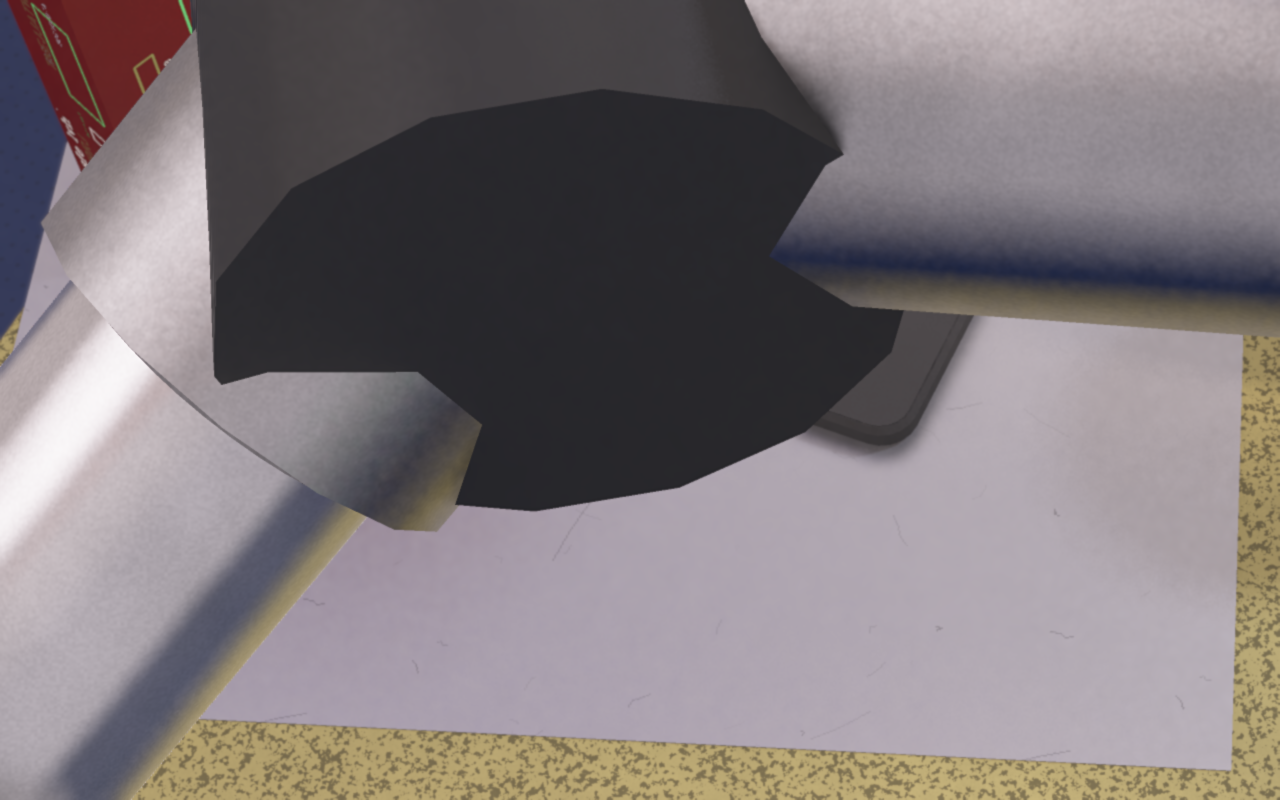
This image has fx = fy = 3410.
deeper of the point at (599, 412) and the point at (691, 602) = point at (691, 602)
the point at (145, 134) observed depth (cm) = 51.3
distance from camera to the point at (1126, 126) (cm) = 45.6
direct distance the point at (599, 412)–the point at (93, 3) (cm) = 40.9
camera range to the point at (59, 151) (cm) = 216.3
real distance the point at (307, 517) to the point at (59, 151) (cm) = 168.0
